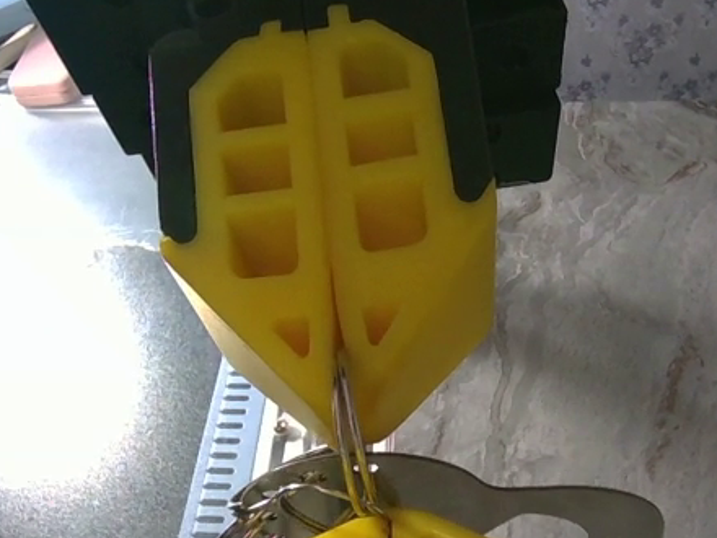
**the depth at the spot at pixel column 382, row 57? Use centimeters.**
The spot at pixel column 382, row 57 sits about 10.2 cm away.

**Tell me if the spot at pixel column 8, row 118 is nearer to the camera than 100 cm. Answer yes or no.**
Yes

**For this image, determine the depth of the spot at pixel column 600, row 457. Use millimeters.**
I'd estimate 401 mm.

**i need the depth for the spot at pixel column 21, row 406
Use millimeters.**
I'd say 466 mm.

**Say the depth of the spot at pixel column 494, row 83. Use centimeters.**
Maybe 14.2 cm.

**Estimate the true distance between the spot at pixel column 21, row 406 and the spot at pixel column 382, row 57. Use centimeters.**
About 46.2 cm.

